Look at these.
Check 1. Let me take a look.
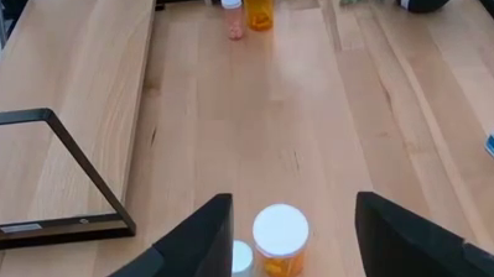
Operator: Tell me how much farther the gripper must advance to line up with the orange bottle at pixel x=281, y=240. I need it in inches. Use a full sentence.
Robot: The fingertips would draw level with the orange bottle at pixel x=281, y=240 after a forward move of 7 inches.
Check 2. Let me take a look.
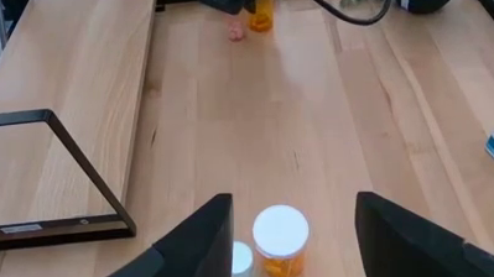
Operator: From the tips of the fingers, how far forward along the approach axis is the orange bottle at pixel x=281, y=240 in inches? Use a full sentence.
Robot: Depth-wise, along the approach, the orange bottle at pixel x=281, y=240 lies in front of the fingers by 7 inches.
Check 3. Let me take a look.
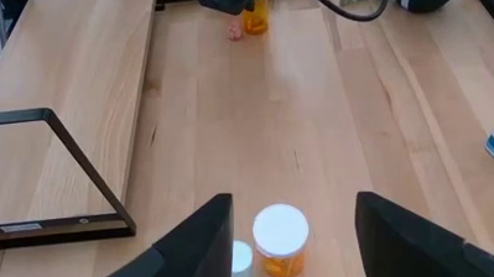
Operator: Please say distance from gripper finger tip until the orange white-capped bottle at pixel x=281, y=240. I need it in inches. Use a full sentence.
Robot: The distance separating the orange white-capped bottle at pixel x=281, y=240 from the fingertips is 9 inches.
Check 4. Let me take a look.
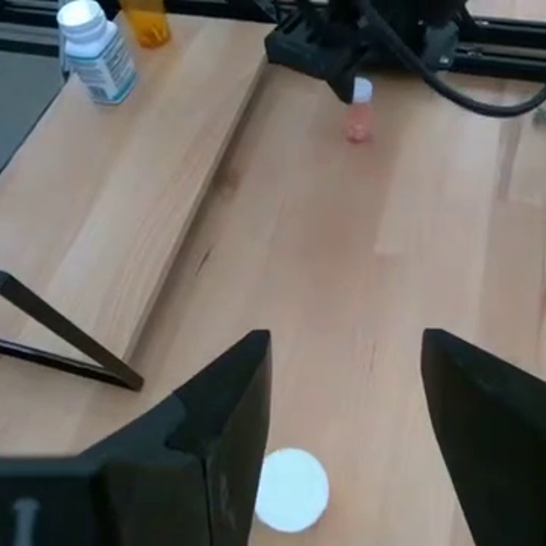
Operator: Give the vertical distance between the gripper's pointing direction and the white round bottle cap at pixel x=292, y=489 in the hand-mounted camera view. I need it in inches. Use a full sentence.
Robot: The up/down offset of the white round bottle cap at pixel x=292, y=489 from the tool axis, in the gripper's frame, is 6 inches down.
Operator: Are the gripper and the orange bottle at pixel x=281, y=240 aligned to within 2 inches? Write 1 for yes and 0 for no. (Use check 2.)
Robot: 0
